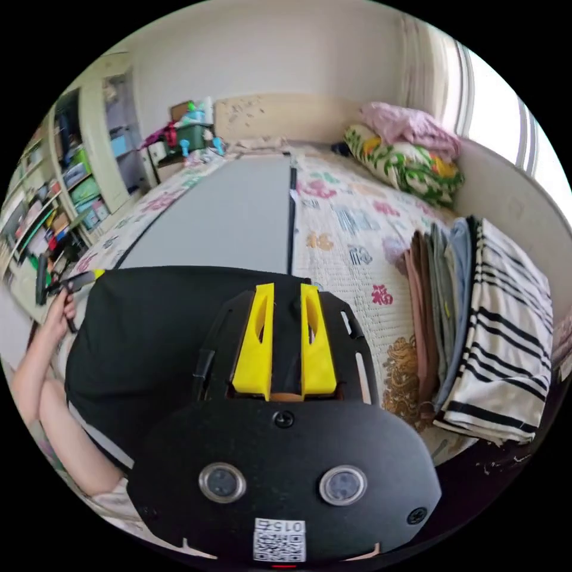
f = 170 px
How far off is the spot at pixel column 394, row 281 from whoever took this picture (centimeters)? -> Approximately 36.9 cm.
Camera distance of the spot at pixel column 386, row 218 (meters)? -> That's 0.562 m.
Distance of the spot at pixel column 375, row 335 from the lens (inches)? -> I'd say 11.5 in.
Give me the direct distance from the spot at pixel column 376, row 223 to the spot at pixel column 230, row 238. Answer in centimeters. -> Around 50.2 cm, point to point.
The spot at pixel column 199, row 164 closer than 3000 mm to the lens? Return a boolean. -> true
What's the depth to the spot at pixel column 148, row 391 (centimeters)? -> 18.1 cm, roughly.
